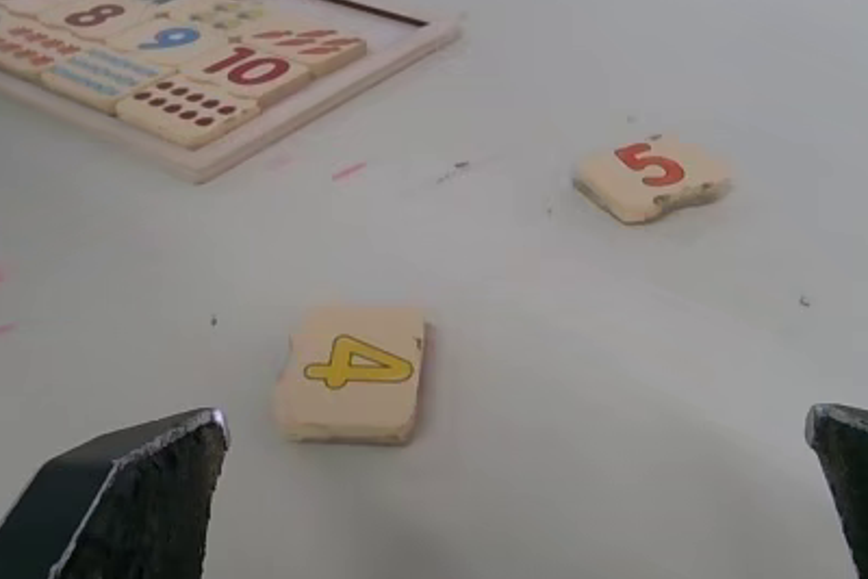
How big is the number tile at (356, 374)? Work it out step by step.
Physical size ≈ 2.6 cm
Opposite edges: (286, 371), (420, 377)
Apparent size = sqrt((420 - 286)^2 + (377 - 371)^2) = 134 px
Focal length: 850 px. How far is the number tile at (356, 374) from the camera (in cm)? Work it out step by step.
Depth = focal length * physical size / apparent size = 850 * 2.6 / 134 = 16.5 cm
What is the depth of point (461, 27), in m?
0.298
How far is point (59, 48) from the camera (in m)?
0.273
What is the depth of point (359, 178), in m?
0.226
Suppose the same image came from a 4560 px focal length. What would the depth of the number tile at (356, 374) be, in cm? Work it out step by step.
Depth = focal length * physical size / apparent size = 4560 * 2.6 / 134 = 88.5 cm
